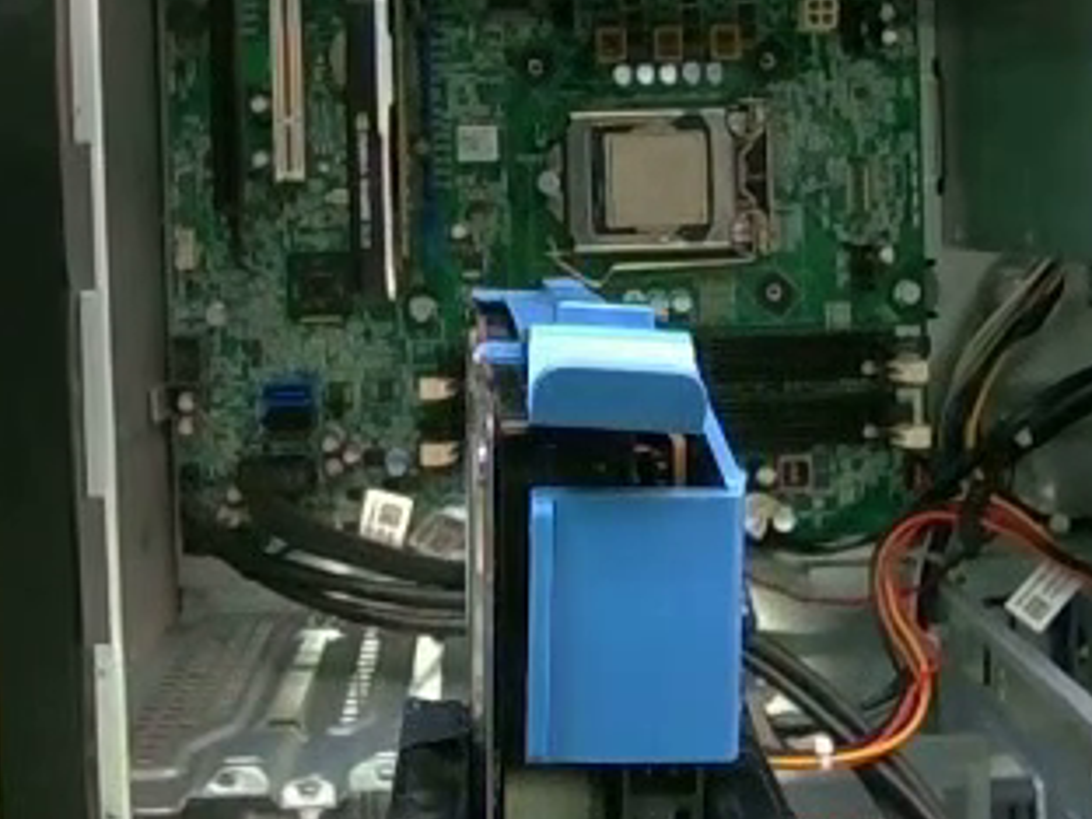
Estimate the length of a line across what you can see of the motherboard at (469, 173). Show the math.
Physical size ≈ 24.3 cm
Opposite edges: (164, 179), (920, 165)
Size in pixels = √((920 − 164)² + (179 − 165)²) = 756 px
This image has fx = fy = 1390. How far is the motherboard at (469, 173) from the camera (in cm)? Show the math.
Distance = focal length × physical size ÷ size in pixels = 1390 × 24.3 ÷ 756 = 44.7 cm
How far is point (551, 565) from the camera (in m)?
0.12
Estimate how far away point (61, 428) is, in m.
0.29
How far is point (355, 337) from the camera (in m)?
0.44
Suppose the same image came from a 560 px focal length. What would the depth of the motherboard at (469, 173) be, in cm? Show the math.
Distance = focal length × physical size ÷ size in pixels = 560 × 24.3 ÷ 756 = 18.0 cm
